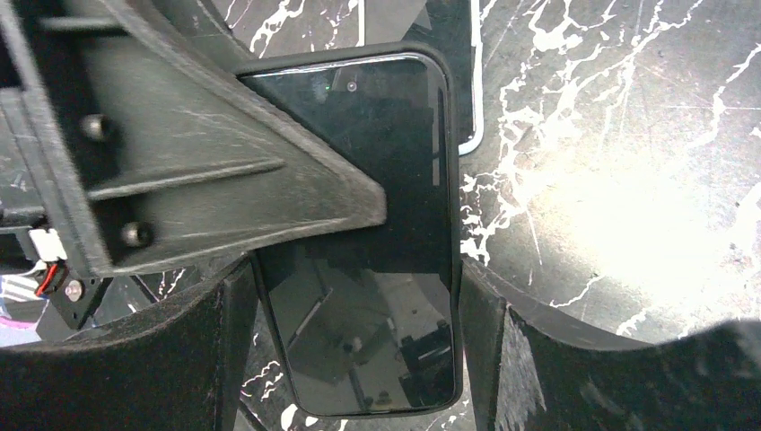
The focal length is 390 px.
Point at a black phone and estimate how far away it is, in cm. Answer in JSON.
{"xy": [360, 286], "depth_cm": 13.6}
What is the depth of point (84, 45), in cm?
9.3
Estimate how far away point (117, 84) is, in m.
0.097
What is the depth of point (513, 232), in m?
0.221
